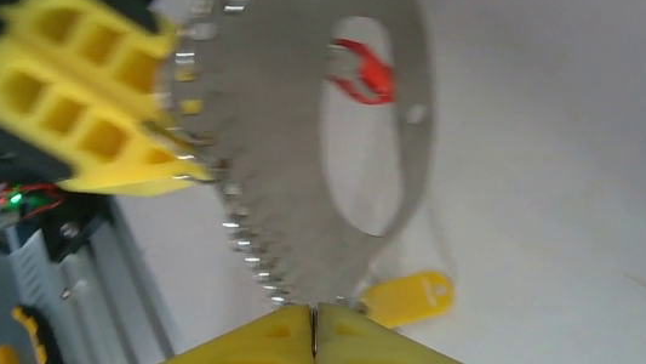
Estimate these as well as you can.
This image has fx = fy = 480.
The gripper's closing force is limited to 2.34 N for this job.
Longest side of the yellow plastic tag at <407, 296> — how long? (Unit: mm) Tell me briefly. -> At full length, the yellow plastic tag at <407, 296> measures close to 45 mm.
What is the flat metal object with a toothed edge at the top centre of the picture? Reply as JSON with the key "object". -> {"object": "metal cutting blade with a serrated edge"}
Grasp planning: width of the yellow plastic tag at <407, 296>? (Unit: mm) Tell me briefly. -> The breadth of the yellow plastic tag at <407, 296> is about 23 mm.
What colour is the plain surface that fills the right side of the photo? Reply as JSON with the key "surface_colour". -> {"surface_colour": "white"}
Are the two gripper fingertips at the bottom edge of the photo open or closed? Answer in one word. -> Closed
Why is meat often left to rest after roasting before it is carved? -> Resting helps the meat keep its juices when it is cut.
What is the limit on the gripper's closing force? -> 2.34 N
